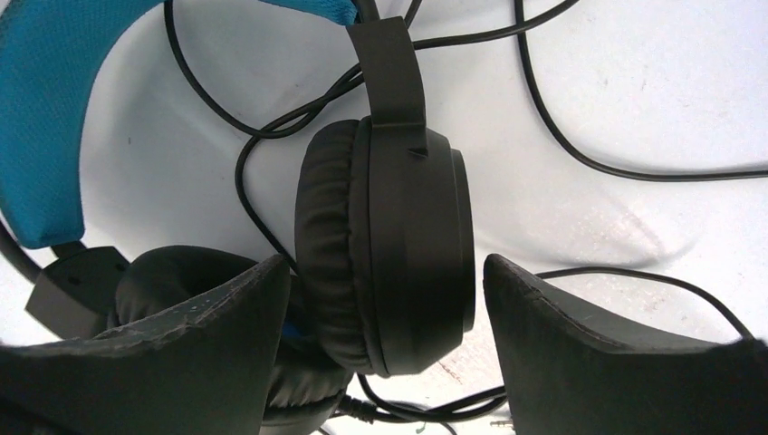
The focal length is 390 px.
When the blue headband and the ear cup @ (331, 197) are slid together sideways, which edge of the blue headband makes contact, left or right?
right
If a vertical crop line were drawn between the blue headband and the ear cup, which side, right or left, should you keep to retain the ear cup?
right
